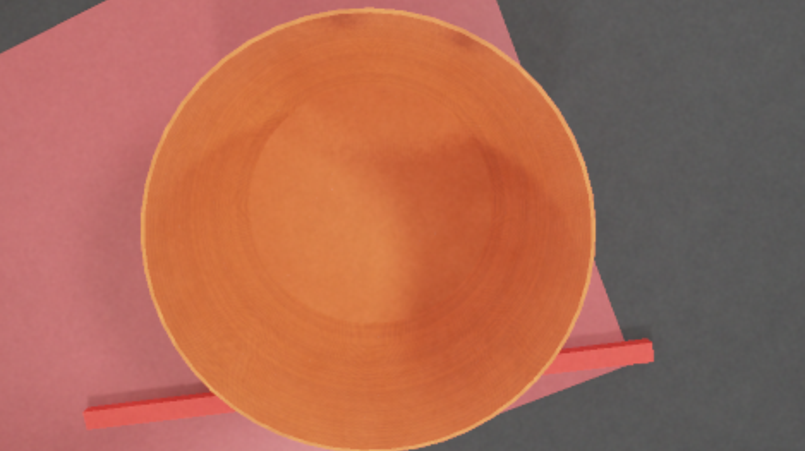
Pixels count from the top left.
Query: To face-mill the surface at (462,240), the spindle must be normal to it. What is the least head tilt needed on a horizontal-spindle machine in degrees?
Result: Roughly 90 deg.
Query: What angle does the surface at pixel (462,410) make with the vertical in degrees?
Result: Roughly 1 deg.
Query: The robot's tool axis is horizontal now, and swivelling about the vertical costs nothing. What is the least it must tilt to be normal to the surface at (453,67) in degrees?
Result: Roughly 12 deg.
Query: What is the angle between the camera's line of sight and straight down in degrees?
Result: Roughly 11 deg.
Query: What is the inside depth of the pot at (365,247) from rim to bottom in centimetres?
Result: Roughly 8.5cm.
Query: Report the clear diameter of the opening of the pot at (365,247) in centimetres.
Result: Roughly 14.9cm.
